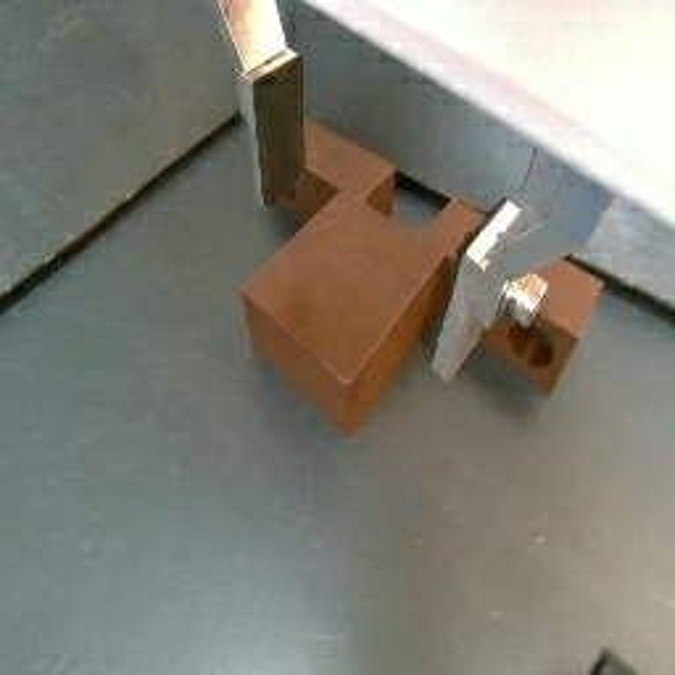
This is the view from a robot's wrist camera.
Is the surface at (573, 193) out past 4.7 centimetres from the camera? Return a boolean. true
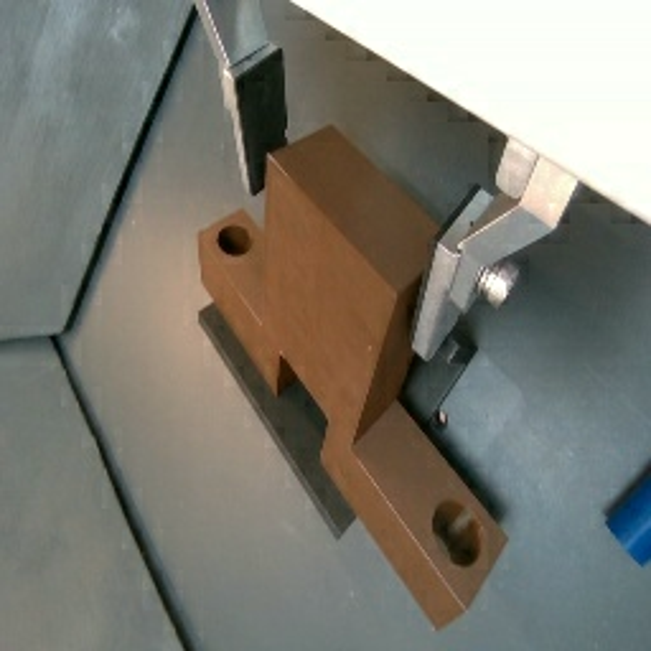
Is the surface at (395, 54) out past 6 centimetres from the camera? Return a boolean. true
